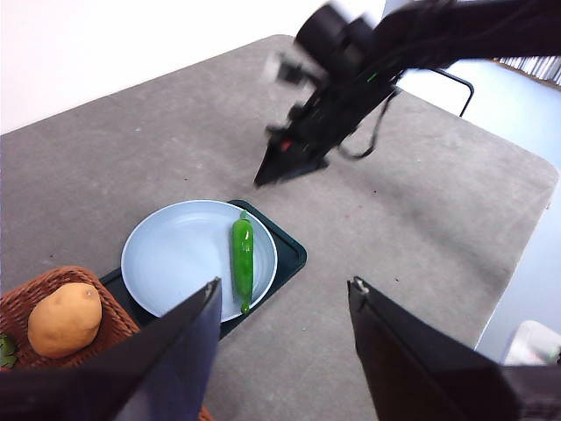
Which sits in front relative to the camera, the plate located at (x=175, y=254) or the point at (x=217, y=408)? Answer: the point at (x=217, y=408)
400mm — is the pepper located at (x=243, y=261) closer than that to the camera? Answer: no
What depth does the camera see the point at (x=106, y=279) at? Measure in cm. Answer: around 51cm
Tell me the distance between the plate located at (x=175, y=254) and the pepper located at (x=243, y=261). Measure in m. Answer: around 0.10m
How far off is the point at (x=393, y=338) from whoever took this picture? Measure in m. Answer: around 0.09m
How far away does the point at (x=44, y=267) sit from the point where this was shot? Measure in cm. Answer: around 52cm
